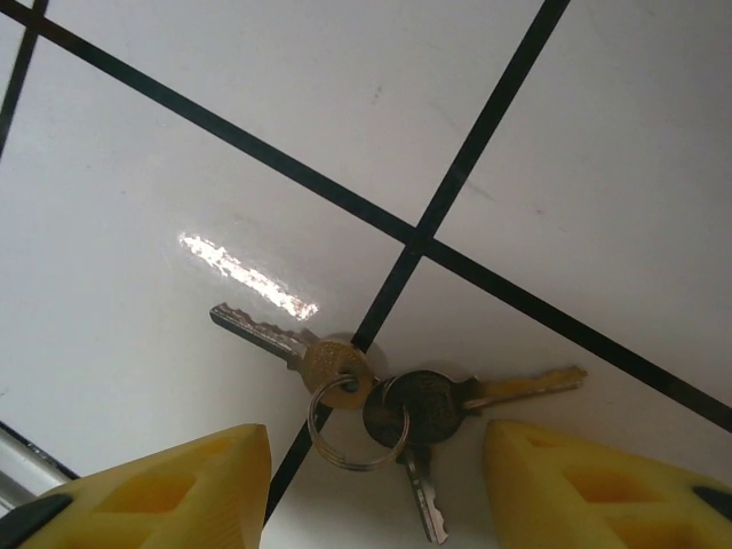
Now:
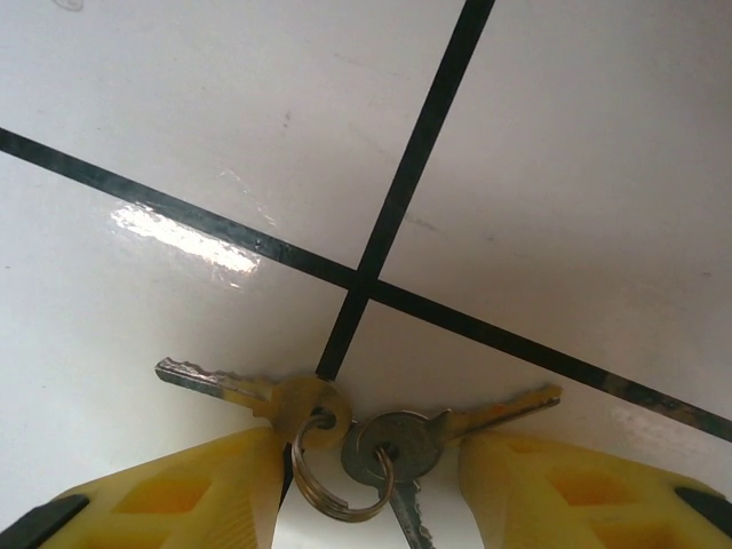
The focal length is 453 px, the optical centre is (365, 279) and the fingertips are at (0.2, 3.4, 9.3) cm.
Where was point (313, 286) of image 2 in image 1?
[375, 238]
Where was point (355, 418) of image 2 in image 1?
[385, 374]
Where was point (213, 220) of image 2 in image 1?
[301, 169]
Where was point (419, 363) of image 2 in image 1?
[457, 324]
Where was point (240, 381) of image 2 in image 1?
[281, 335]
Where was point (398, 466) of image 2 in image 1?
[418, 426]
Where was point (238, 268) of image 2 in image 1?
[312, 214]
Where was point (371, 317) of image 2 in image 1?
[421, 273]
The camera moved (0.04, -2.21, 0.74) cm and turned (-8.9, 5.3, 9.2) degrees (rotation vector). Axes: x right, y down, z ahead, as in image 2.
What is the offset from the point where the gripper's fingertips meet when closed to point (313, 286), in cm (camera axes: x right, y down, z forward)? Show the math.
In image 1: (375, 238)
Lens distortion: small
Corrected for the turn = (375, 238) rotated by (8.9, -5.3, -9.2) degrees = (320, 168)
Disparity in y = 168 - 286 = -118 px
Pixels from centre = 168 - 279 = -111 px
Depth = (focal length × move down - pixels from centre × move ahead) / disparity = (453 × (-2.21) - (-111) × 0.74) / (-118) = (-1001.13 - (-82.14)) / (-118) = -918.99 / (-118) = 7.8 cm
Right of the camera = (x - centre x) × depth / focal length = (313 - 365) × 7.8 / 453 = -0.9 cm
Down from the camera = (y - centre y) × depth / focal length = (286 - 279) × 7.8 / 453 = 0.1 cm
From the fingertips = (right, down, depth) - fingertips = (-0.9, 0.1, 7.8) - (0.2, 3.4, 9.3) = (-1.1, -3.3, -1.5) cm
Between the fingers? no
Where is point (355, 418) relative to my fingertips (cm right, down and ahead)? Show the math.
In image 1: (385, 374)
Lens distortion: small
Corrected for the turn = (385, 374) rotated by (8.9, -5.3, -9.2) degrees = (352, 302)
Disparity in y = 302 - 418 = -116 px
Pixels from centre = 302 - 279 = 23 px
Depth = (focal length × move down - pixels from centre × move ahead) / disparity = (453 × (-2.21) - 23 × 0.74) / (-116) = (-1001.13 - 17.02) / (-116) = -1018.15 / (-116) = 8.8 cm
Right of the camera = (x - centre x) × depth / focal length = (355 - 365) × 8.8 / 453 = -0.2 cm
Down from the camera = (y - centre y) × depth / focal length = (418 - 279) × 8.8 / 453 = 2.7 cm
From the fingertips = (right, down, depth) - fingertips = (-0.2, 2.7, 8.8) - (0.2, 3.4, 9.3) = (-0.4, -0.7, -0.5) cm
Between the fingers? yes
